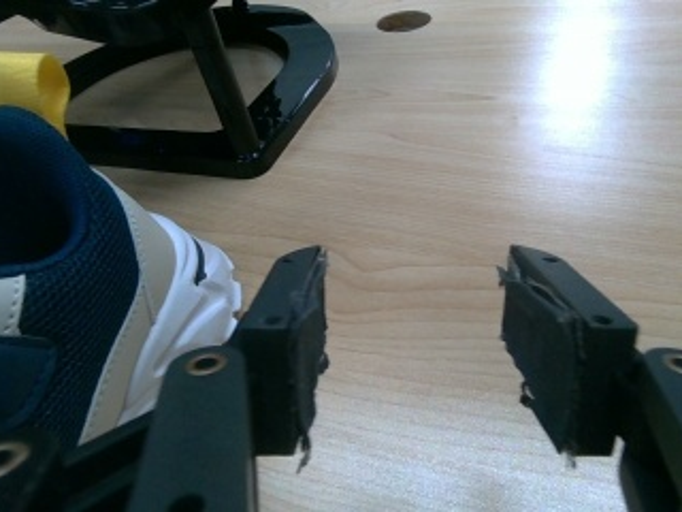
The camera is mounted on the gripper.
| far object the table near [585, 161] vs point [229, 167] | point [229, 167] |
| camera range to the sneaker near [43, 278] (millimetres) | 124 |
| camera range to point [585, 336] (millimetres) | 69 |
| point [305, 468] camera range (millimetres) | 158 |
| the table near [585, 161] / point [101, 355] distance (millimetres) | 237 |
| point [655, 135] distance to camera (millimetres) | 242 |
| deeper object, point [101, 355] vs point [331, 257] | point [331, 257] |
